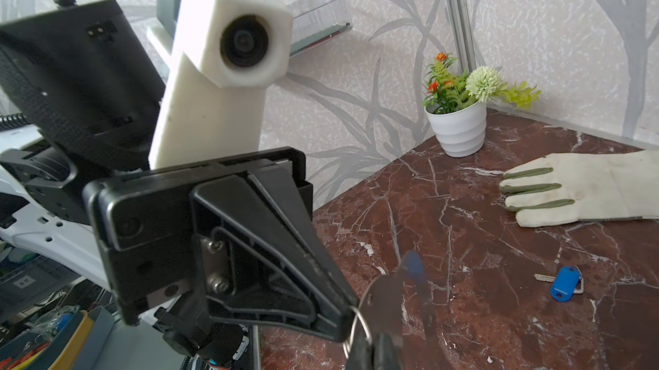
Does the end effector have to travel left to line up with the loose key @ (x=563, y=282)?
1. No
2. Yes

1. No

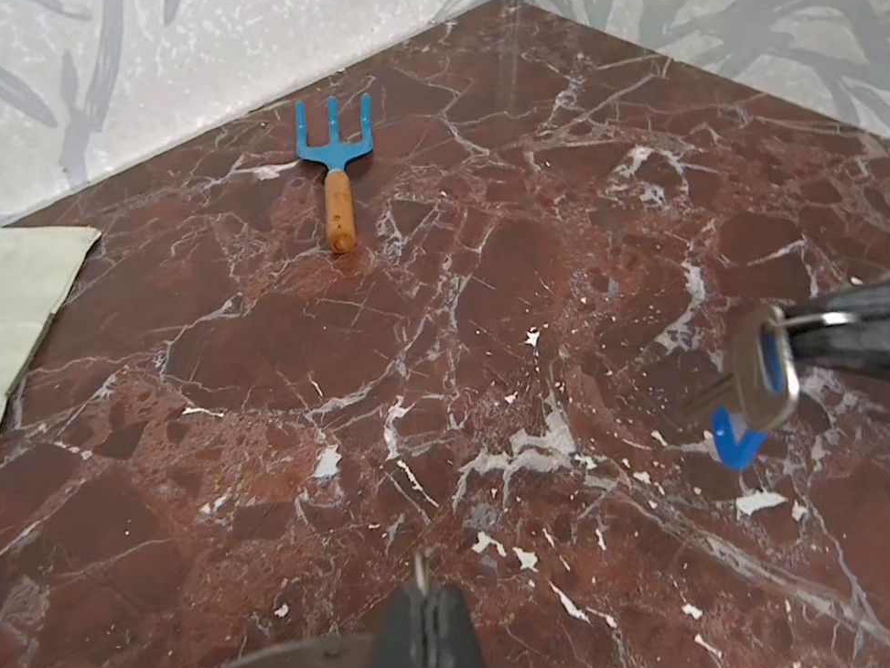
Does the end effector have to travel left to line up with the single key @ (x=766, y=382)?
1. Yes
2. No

2. No

